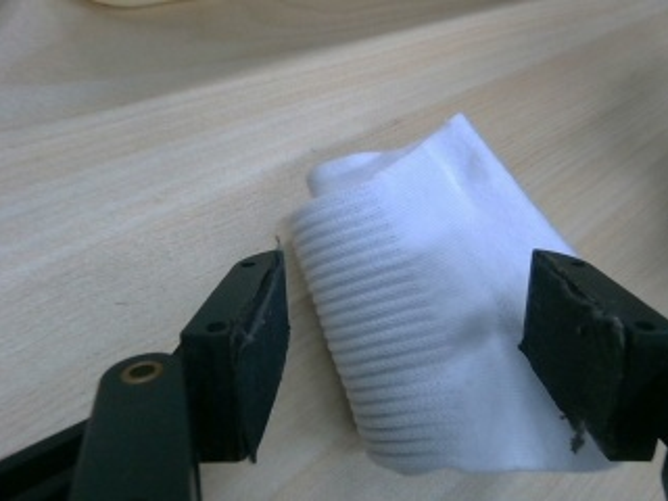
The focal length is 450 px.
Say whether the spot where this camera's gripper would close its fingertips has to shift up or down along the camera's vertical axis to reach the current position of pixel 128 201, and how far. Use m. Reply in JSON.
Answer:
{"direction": "up", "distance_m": 0.021}

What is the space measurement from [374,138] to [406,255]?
0.068 meters

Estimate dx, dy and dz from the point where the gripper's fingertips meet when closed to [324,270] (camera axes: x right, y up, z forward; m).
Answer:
(-0.021, 0.002, 0.010)

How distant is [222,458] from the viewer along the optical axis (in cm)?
7.1

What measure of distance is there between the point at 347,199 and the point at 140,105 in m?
0.073

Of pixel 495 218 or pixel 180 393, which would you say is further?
pixel 495 218

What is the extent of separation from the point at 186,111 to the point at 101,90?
24 mm

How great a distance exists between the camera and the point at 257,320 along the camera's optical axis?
7.7cm

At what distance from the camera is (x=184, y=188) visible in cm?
13.8

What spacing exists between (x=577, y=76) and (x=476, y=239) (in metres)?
0.164

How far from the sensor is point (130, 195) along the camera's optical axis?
5.23 inches

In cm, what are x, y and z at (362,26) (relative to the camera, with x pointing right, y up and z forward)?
(1.2, 9.1, 18.2)

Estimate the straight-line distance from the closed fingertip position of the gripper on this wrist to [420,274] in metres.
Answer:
0.004

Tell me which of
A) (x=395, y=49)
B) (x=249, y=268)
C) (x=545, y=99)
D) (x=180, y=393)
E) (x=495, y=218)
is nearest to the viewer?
(x=180, y=393)

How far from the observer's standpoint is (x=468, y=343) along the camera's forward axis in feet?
0.367

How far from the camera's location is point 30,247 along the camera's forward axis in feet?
0.397

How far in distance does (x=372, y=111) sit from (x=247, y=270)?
105 millimetres

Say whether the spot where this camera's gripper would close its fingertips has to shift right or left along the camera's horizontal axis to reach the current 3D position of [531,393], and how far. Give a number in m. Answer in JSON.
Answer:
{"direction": "right", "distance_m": 0.023}

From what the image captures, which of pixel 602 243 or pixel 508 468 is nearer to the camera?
pixel 508 468

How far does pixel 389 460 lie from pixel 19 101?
13.8cm

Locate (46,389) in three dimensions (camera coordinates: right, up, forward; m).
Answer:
(-0.068, -0.033, 0.113)

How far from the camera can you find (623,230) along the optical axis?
7.96 inches

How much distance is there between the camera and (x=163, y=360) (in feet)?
0.231

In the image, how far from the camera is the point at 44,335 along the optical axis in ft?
0.381

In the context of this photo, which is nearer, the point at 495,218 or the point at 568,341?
the point at 568,341

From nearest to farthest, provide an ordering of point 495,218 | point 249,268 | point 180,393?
point 180,393
point 249,268
point 495,218

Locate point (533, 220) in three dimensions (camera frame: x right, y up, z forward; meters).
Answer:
(0.056, 0.008, 0.122)
